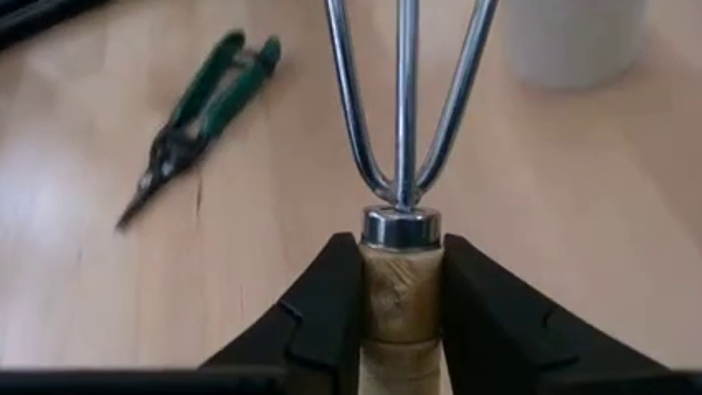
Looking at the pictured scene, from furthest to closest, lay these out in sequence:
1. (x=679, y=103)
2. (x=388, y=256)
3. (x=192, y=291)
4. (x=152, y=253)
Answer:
(x=152, y=253) > (x=192, y=291) > (x=679, y=103) > (x=388, y=256)

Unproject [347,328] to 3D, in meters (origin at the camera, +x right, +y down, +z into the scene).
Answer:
(0.000, 0.018, 0.075)

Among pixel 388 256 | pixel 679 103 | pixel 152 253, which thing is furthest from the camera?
pixel 152 253

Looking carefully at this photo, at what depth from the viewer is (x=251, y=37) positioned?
40.9cm

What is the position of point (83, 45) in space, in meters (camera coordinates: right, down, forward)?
(-0.248, -0.141, 0.488)

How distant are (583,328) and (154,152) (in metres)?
0.341

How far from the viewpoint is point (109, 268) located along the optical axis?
334 mm

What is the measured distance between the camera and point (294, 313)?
73 millimetres

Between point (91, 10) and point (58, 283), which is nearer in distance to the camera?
point (58, 283)

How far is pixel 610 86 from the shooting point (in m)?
0.282

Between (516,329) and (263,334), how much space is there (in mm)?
32

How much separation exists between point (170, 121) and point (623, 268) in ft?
0.968

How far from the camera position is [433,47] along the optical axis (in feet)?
1.116

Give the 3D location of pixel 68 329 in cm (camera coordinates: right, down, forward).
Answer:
(-16.7, 7.8, 31.9)

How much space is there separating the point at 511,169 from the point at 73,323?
267 mm

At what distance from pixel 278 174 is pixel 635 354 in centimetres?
27.6

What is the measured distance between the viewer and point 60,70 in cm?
47.8

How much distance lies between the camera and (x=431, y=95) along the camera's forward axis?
1.050 feet

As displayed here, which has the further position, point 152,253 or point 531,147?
point 152,253

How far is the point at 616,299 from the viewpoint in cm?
22.8

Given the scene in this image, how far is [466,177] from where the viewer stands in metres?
0.283

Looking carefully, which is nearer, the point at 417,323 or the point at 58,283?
the point at 417,323

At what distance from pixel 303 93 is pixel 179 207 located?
110mm
